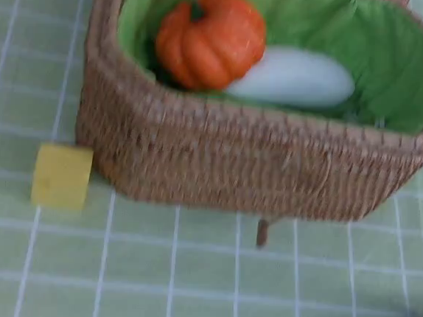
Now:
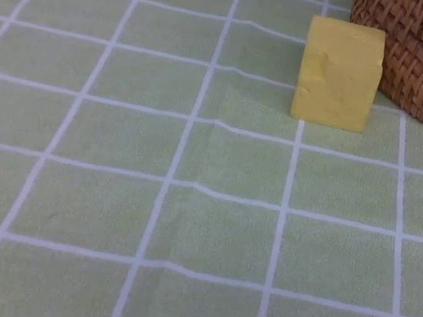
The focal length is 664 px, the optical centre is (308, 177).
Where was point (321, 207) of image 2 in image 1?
[48, 277]
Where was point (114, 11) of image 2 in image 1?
out of view
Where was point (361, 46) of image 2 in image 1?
[74, 165]
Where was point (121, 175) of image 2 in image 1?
out of view
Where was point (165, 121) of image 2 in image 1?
out of view
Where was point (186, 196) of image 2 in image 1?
out of view
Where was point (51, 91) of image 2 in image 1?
out of view
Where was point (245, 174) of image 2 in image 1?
out of view
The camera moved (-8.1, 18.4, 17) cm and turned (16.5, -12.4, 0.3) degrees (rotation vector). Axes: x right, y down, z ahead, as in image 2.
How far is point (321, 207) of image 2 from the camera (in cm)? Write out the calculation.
In image 1: (48, 277)
Lens distortion: small
Without the rotation = (48, 277) rotated by (-16.5, 12.4, -0.3) degrees = (190, 476)
Shift in y = 476 − 207 = 269 px
Pixels from centre = 476 − 177 = 299 px
Depth = (focal length × move down − pixels from centre × move ahead) ÷ shift = (664 × 18.4 − 299 × 17) ÷ 269 = (12217.6 − 5083) ÷ 269 = 7134.6 ÷ 269 = 26.5 cm
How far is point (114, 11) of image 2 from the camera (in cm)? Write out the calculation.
In image 1: out of view, so can't triangulate
Estimated depth ≈ 32.6 cm
